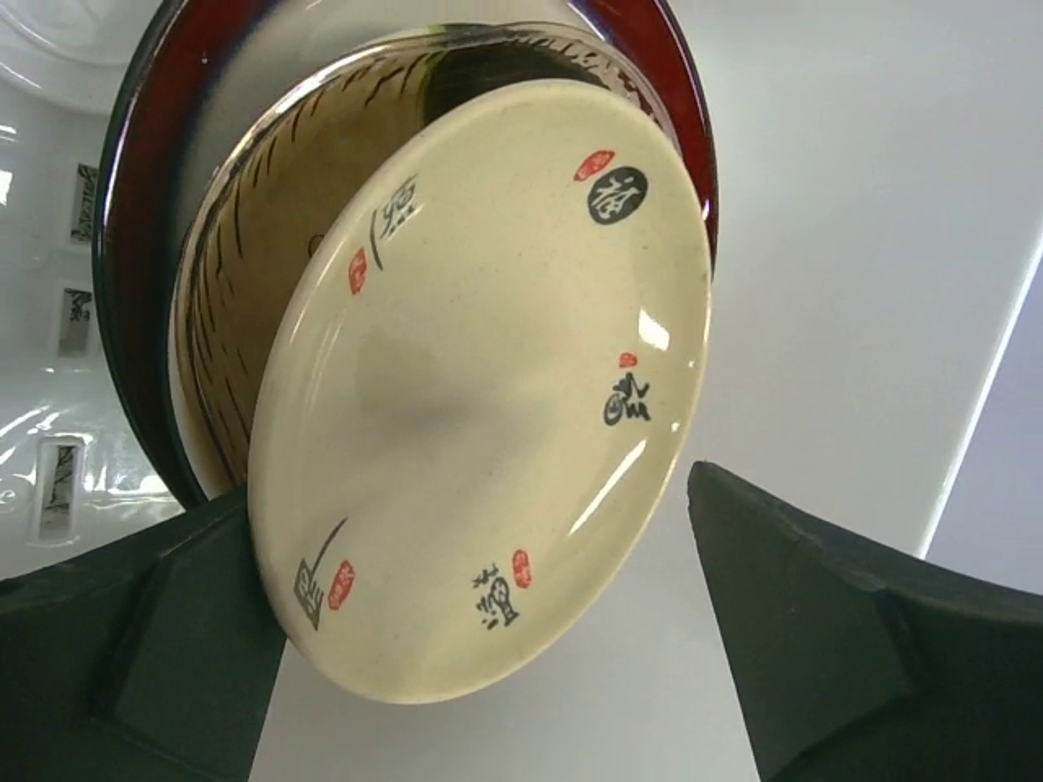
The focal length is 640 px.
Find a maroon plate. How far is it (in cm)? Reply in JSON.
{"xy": [193, 36], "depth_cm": 12.6}
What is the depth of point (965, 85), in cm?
21.7
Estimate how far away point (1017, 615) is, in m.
0.060
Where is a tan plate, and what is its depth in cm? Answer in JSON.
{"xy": [483, 375], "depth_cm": 14.6}
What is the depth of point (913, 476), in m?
0.247
